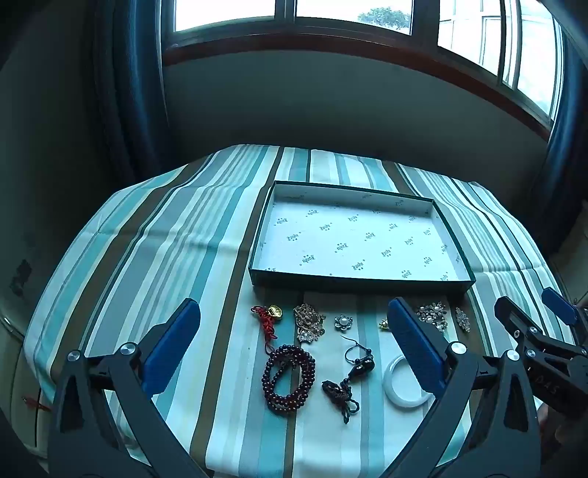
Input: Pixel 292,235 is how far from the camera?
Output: 358 mm
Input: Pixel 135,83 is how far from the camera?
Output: 488 mm
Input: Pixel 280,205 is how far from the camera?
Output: 415 mm
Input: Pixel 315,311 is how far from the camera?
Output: 267 mm
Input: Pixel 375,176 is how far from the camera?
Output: 534 mm
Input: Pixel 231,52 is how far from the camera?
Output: 608 mm
